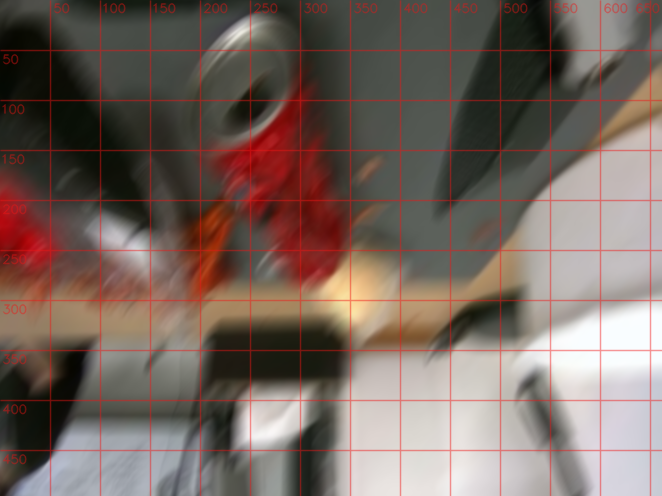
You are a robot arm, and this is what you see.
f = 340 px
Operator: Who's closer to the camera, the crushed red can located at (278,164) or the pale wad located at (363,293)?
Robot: The crushed red can, I think.
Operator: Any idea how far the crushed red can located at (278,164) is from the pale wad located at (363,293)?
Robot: Somewhere around 181 mm.
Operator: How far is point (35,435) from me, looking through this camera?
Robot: 1522 mm, roughly.
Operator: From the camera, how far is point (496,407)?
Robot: Point (496,407) sits about 621 mm away.
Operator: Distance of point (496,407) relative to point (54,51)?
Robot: Roughly 709 mm.
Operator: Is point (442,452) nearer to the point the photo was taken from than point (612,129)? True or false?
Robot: False
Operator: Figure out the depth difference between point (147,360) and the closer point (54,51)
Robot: Something like 2586 mm.
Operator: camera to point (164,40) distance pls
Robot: It's 172 mm away.
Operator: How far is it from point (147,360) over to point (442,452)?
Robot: Somewhere around 2692 mm.
